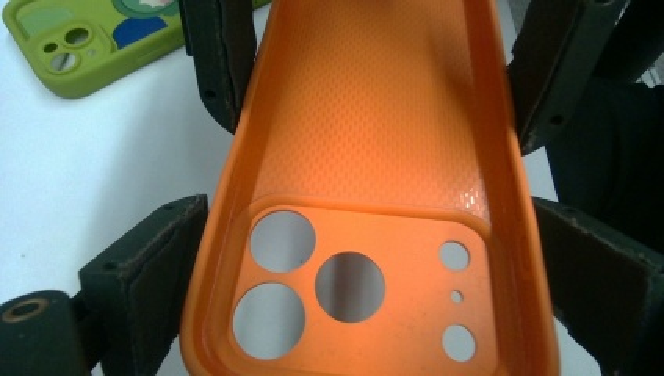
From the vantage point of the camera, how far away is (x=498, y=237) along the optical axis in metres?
0.077

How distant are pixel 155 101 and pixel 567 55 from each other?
18.6 centimetres

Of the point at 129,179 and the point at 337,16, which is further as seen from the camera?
the point at 129,179

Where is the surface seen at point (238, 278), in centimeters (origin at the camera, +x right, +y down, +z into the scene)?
(-2.2, 2.2, 8.1)

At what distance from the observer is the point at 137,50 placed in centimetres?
18.3

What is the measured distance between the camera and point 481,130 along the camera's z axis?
100mm

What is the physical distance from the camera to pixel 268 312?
148 mm

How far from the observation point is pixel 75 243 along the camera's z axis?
0.155 meters

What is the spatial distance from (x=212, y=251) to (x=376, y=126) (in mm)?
58

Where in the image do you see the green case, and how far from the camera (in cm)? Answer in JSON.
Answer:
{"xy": [77, 39], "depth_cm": 18.8}

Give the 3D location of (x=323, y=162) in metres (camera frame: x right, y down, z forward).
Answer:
(-0.002, -0.007, 0.095)

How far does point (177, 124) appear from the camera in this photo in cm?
18.0

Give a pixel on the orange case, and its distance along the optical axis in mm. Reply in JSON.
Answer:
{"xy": [368, 195], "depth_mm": 91}

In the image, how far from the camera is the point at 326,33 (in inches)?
4.56

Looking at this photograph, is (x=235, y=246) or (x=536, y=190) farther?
(x=536, y=190)

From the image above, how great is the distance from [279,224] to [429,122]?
0.089m

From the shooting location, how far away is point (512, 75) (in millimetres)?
90

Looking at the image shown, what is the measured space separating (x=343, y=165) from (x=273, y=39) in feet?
0.158

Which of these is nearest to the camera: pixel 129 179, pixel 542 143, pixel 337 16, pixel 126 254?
pixel 126 254
